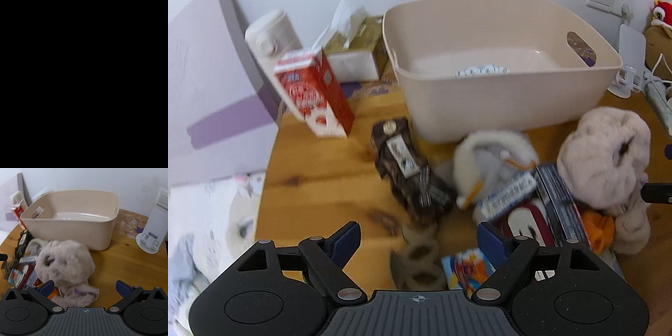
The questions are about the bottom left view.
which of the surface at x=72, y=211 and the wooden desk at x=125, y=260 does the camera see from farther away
the surface at x=72, y=211

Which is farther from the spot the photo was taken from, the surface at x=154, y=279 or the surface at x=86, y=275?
the surface at x=154, y=279

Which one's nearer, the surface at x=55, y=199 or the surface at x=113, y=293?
the surface at x=113, y=293

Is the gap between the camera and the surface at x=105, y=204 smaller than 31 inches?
yes

